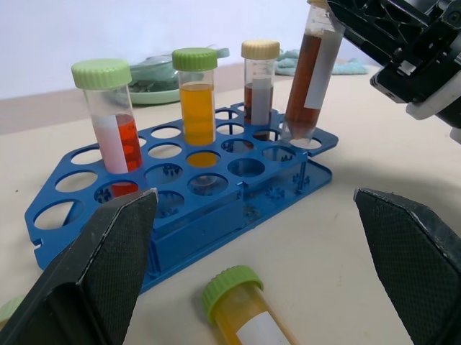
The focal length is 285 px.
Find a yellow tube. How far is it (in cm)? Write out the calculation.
Position in the image: (245, 313)
Endpoints: (218, 330), (266, 303)
Apparent size = sqrt((266 - 218)^2 + (330 - 303)^2) = 55 px
Real size: about 2.8 cm
Distance = focal length * real size / apparent size = 285 * 2.8 / 55 = 14.5 cm
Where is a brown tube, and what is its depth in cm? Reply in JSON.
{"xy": [309, 80], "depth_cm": 21.1}
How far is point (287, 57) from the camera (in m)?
0.639
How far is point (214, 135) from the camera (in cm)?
24.9
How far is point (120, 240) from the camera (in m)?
0.070
